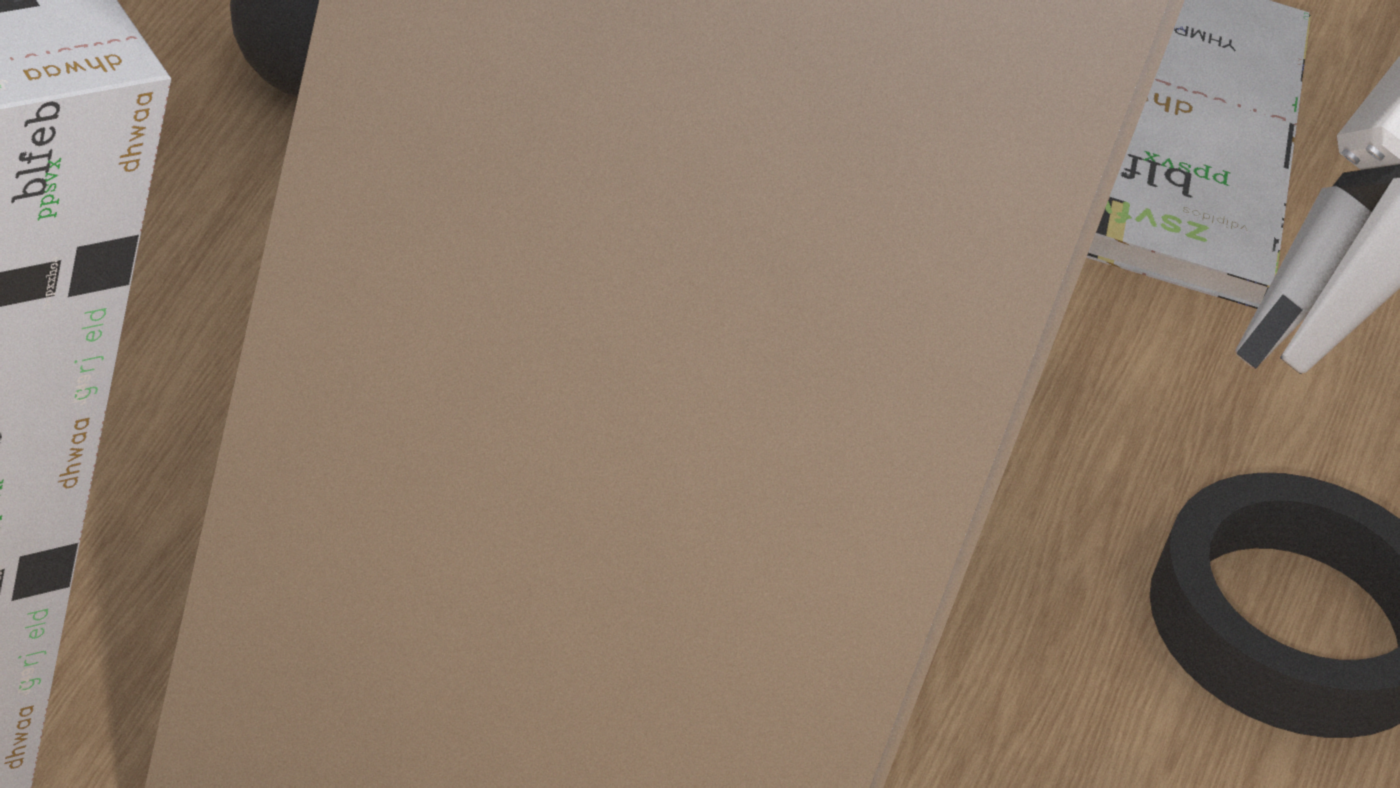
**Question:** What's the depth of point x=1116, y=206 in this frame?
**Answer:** 1.69 metres

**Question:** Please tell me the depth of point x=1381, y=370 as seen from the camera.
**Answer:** 1.68 metres

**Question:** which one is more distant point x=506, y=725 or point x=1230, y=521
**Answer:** Point x=1230, y=521

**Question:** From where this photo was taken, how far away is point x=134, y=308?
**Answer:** 1.54 metres

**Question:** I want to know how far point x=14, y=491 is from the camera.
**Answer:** 1.26 metres

